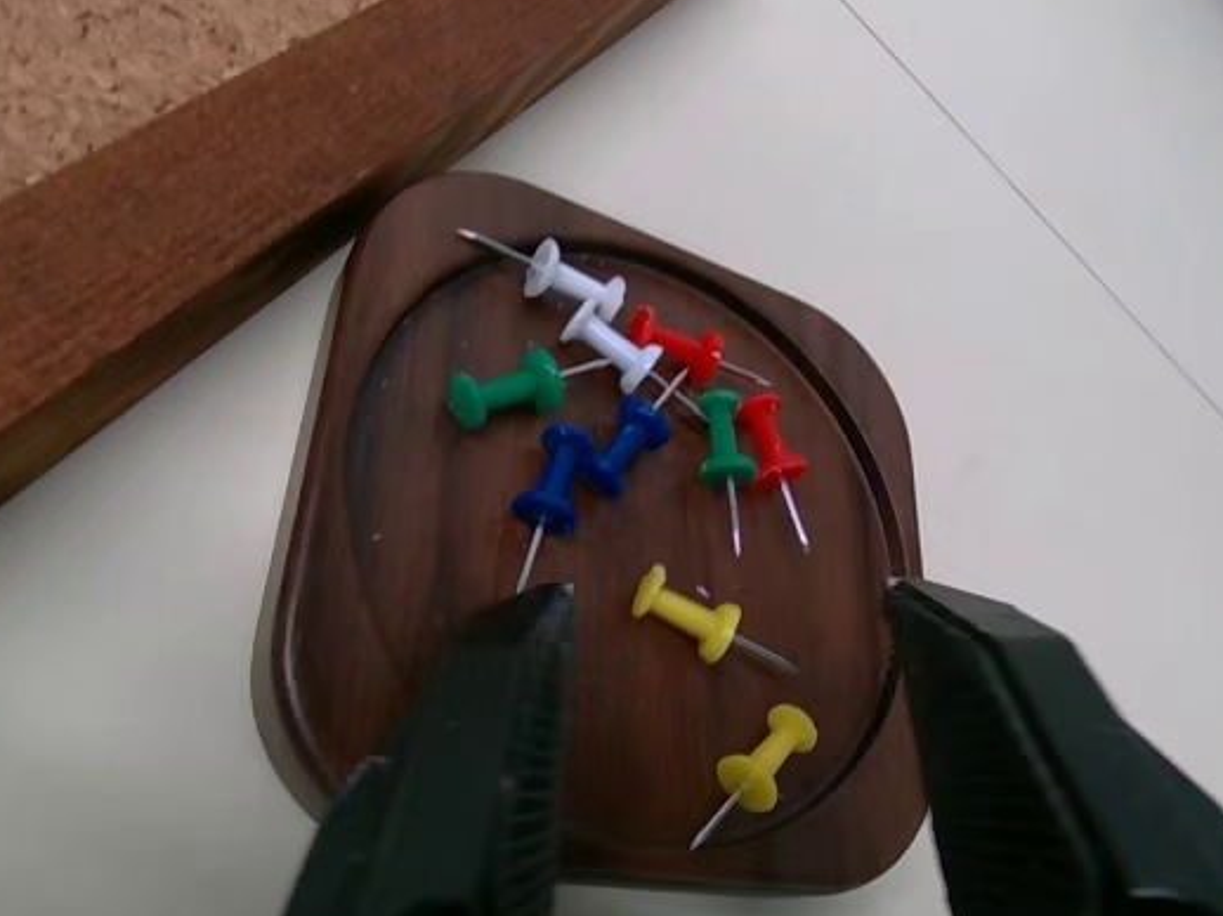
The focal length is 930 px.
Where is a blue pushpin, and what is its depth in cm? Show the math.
Pixel: (546, 506)
Edges: (527, 582), (565, 426)
Apparent size = sqrt((565 - 527)^2 + (582 - 426)^2) = 161 px
Real size ≈ 2.3 cm
Depth = focal length * real size / apparent size = 930 * 2.3 / 161 = 13.3 cm
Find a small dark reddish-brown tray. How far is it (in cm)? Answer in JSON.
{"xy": [404, 539], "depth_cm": 11.4}
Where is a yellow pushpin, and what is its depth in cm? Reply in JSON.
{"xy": [747, 775], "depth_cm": 12.4}
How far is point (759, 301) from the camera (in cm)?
16.5
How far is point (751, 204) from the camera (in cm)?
18.3
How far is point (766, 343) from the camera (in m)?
0.167
